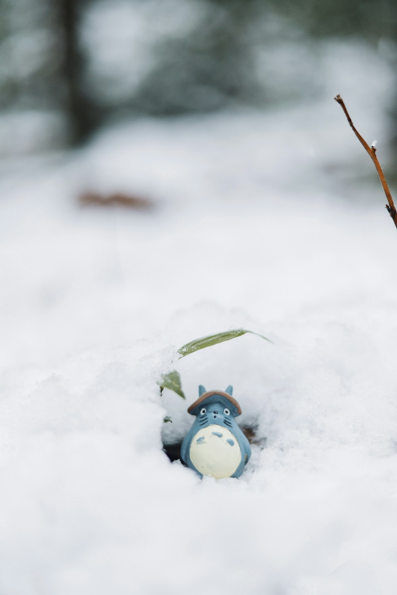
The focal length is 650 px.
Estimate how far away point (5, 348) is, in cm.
38.7
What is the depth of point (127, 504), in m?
0.242
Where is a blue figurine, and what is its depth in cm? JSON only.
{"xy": [215, 435], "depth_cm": 27.0}
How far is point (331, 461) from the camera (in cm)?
27.1
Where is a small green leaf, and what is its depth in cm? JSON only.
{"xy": [213, 340], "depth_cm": 30.4}
